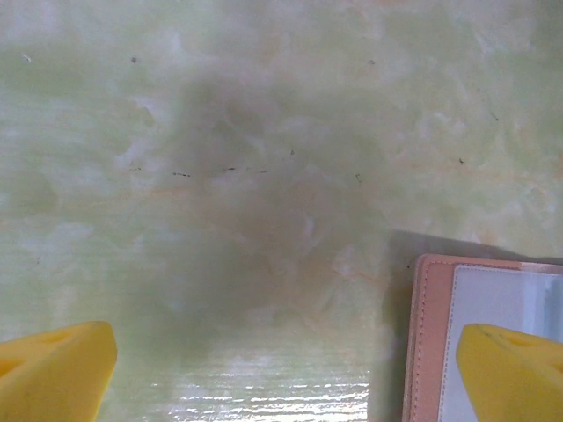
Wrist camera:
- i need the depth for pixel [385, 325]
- 139mm
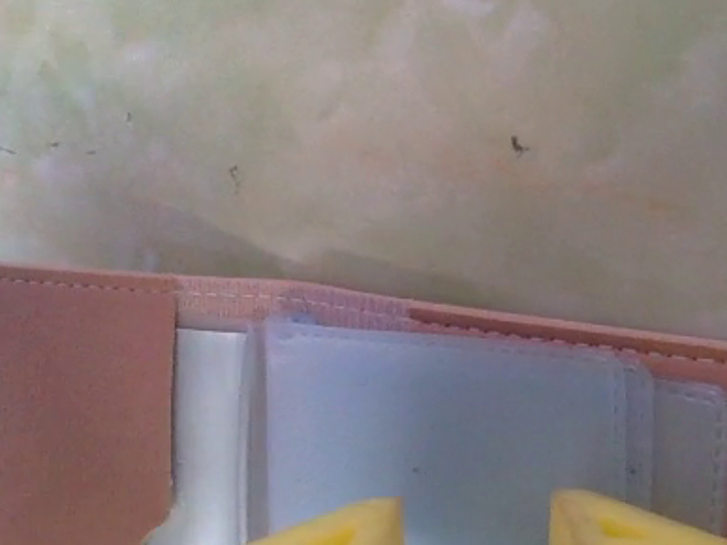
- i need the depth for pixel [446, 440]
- 104mm
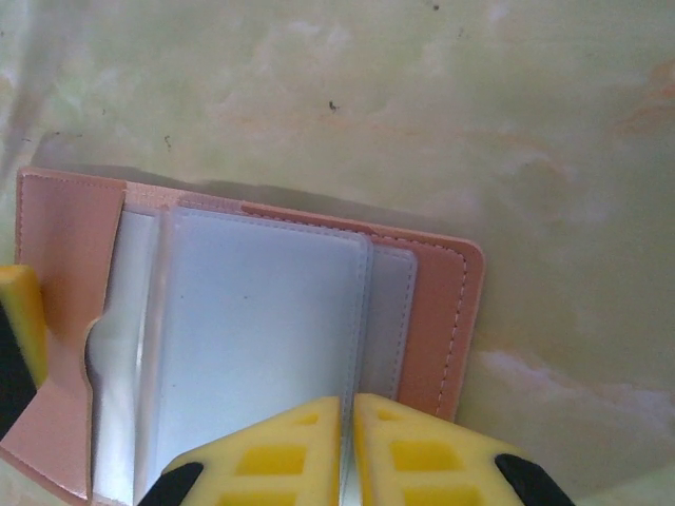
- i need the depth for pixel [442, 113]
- 88mm
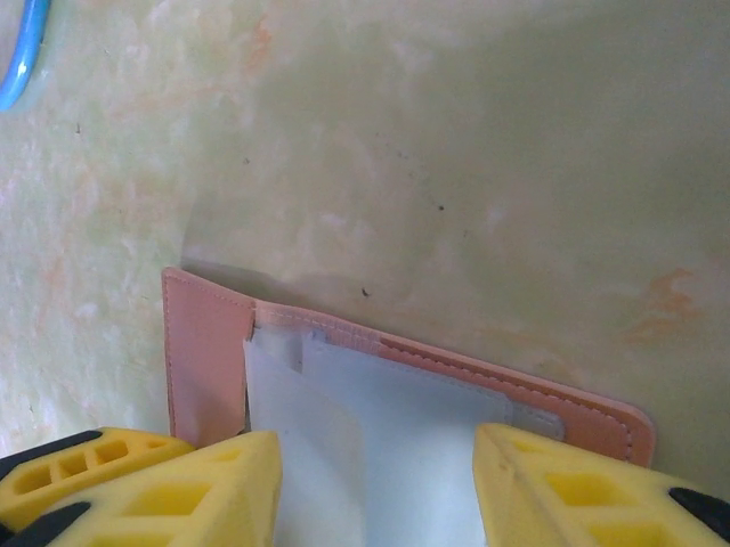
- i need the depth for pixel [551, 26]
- 81mm
